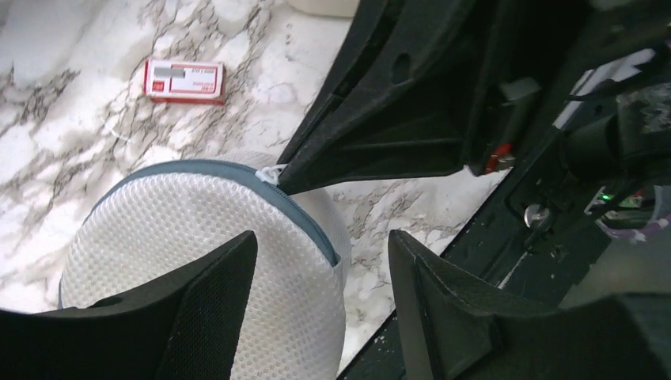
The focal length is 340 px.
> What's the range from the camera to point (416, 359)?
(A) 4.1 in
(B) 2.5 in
A
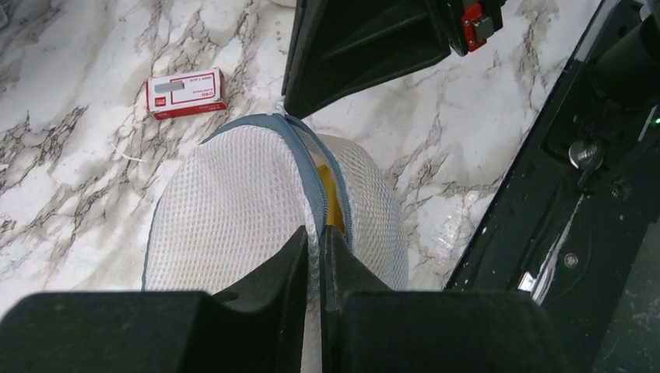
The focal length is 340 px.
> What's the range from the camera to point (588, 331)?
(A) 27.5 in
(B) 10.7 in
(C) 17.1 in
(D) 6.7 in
B
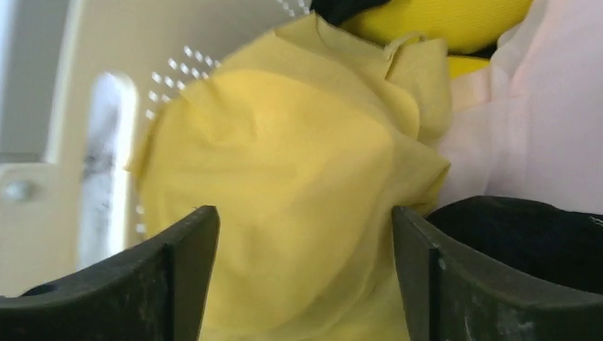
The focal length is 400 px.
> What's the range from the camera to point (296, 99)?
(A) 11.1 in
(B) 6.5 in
B
